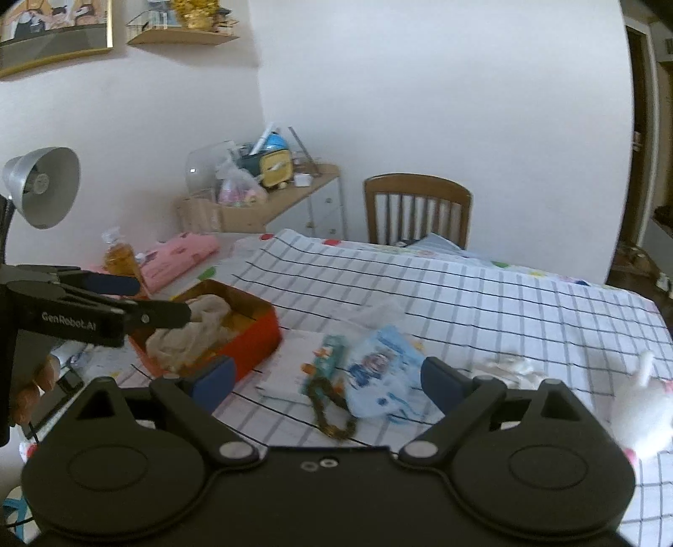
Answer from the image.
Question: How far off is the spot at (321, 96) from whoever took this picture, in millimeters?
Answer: Around 1133 mm.

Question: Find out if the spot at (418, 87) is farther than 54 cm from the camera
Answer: yep

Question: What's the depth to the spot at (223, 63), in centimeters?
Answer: The camera is 96.3 cm from the spot at (223, 63).

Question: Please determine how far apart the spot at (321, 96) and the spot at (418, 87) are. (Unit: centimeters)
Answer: Around 40.4 cm.

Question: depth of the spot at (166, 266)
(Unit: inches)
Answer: The depth is 27.2 in.

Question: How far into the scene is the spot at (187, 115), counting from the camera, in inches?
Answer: It's about 35.1 in away.

